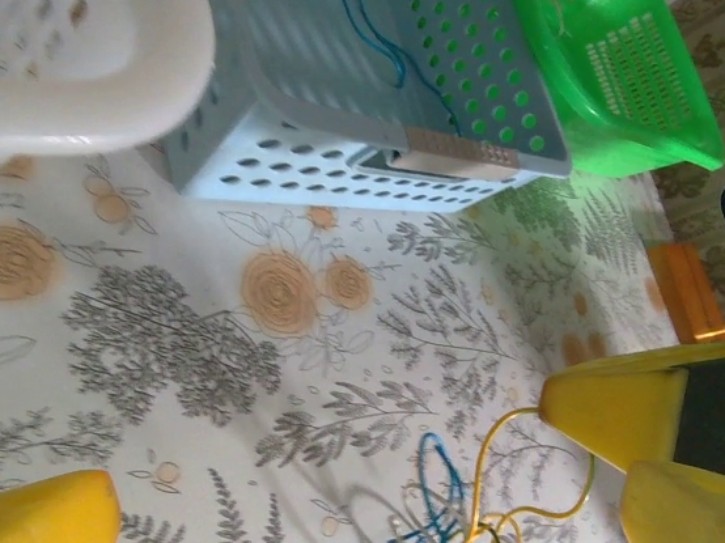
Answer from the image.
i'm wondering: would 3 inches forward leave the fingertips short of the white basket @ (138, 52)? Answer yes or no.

no

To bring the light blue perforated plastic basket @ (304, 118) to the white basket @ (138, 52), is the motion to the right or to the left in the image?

left

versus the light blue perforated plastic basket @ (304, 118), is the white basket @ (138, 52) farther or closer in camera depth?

closer

